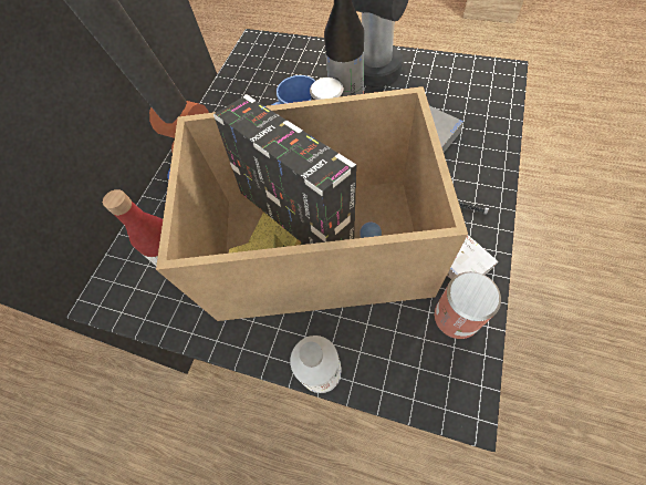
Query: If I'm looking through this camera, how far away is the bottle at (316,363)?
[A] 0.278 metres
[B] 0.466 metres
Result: [B] 0.466 metres
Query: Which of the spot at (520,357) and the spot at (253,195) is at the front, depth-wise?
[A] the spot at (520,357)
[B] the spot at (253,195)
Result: [B] the spot at (253,195)
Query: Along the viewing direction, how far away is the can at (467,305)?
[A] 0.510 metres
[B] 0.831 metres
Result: [A] 0.510 metres
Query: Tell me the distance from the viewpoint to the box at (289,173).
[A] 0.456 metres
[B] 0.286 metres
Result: [A] 0.456 metres
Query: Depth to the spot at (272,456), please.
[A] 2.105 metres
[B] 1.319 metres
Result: [B] 1.319 metres
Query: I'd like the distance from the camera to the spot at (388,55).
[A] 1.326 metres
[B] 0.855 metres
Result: [B] 0.855 metres
